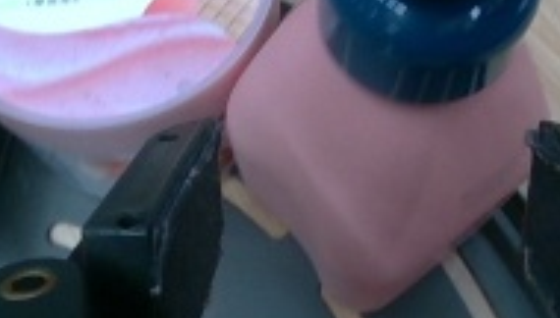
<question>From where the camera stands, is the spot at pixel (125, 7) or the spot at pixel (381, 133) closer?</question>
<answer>spot at pixel (381, 133)</answer>
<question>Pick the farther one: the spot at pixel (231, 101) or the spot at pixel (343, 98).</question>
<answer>spot at pixel (231, 101)</answer>
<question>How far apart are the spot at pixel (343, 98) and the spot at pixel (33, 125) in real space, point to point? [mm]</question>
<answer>81</answer>
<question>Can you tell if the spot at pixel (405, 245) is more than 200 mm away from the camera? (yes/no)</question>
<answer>No.</answer>
